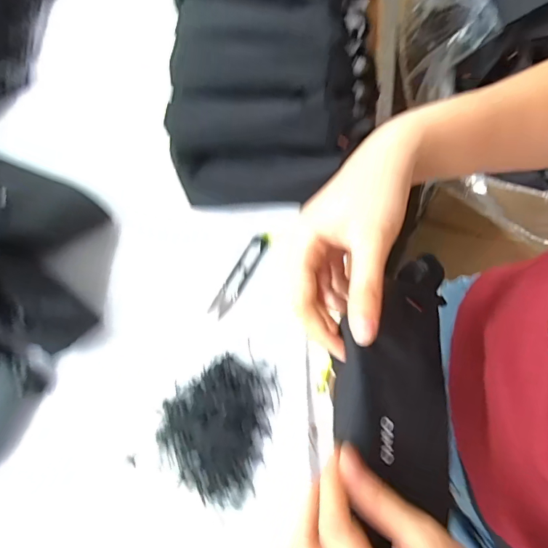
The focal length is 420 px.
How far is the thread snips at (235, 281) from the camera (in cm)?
41.5
